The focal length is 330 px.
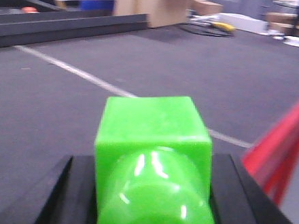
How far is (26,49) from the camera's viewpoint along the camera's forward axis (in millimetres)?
1175

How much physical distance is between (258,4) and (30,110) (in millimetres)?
1979

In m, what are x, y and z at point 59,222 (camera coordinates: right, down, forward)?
(-0.024, 0.029, 0.092)

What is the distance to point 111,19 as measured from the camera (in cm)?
146.6

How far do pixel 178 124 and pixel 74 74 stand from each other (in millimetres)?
955

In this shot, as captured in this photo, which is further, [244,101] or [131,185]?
[244,101]

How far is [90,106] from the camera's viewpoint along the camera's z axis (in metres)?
0.836

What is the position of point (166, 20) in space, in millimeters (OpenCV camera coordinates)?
(91, -499, 1799)

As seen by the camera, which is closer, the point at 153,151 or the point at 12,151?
the point at 153,151

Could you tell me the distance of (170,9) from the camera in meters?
1.787

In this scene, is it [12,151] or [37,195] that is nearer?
[37,195]

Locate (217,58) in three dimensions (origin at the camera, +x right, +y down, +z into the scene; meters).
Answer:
(0.281, -0.222, 1.388)

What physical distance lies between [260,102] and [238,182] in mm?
968

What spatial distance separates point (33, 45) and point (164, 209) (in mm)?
1246

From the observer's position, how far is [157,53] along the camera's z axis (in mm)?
1348

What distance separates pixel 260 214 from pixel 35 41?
1.279 meters

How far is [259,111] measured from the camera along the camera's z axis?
96.4 cm

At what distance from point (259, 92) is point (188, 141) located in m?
1.056

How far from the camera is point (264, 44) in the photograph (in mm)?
1755

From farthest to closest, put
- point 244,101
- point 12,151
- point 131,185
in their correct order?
point 244,101 > point 12,151 > point 131,185

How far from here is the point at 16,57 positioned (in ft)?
3.574

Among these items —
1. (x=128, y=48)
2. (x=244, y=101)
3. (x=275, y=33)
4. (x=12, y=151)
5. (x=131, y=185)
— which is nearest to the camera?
(x=131, y=185)

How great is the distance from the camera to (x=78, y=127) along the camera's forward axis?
73.9 centimetres
